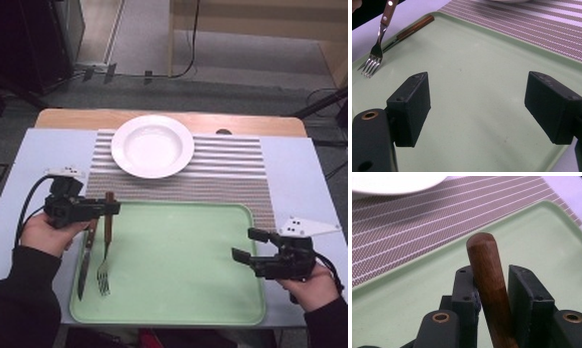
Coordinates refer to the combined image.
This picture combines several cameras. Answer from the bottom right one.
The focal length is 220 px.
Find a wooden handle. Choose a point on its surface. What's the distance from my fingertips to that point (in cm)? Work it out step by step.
Where the fingertips would meet: pixel (489, 285), depth ≈ 11.2 cm
Wooden handle: pixel (489, 282), depth ≈ 8.5 cm
Ahead = object depth - fingertip depth = 8.5 - 11.2 = -2.7 cm
Right of the fingertips ≈ -0.2 cm
Down from the fingertips ≈ -0.2 cm
Distance = √(ahead² + right² + down²) = √((-2.7)² + (-0.2)² + (-0.2)²) = 2.7 cm
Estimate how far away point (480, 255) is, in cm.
8.3
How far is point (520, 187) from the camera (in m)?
0.359
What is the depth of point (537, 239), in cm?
30.8
